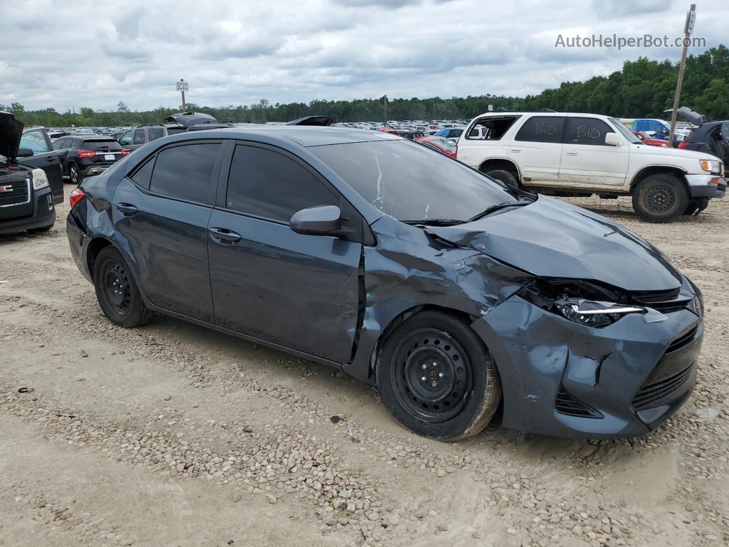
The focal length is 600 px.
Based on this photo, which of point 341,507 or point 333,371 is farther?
point 333,371

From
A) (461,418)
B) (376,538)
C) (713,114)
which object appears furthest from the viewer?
(713,114)

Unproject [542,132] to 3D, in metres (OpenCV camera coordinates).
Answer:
(3.28, -2.59, 11.02)

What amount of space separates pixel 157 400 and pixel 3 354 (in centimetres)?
165

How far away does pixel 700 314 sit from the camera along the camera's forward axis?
10.4ft

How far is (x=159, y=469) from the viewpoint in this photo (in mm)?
3056

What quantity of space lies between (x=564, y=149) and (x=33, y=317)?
8.86 meters

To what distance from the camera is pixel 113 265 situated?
4.88m

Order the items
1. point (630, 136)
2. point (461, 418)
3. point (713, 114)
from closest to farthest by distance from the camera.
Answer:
1. point (461, 418)
2. point (630, 136)
3. point (713, 114)

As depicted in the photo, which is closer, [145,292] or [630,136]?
[145,292]

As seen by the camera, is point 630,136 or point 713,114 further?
point 713,114

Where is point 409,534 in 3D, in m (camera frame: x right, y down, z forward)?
(0.19, 1.12, 2.57)

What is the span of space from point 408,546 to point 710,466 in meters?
1.65

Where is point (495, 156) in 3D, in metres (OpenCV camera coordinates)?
(2.46, -2.20, 11.25)

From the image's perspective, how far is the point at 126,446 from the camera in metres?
3.28

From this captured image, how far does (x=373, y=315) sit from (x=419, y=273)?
38 cm

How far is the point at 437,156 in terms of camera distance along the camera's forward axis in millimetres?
4458

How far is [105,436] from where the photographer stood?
11.1 ft

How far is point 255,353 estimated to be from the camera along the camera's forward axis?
4498 millimetres

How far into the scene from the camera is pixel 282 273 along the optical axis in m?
3.63

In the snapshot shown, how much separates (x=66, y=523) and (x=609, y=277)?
277 cm

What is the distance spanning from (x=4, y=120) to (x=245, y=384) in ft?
19.9

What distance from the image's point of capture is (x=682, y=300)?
122 inches
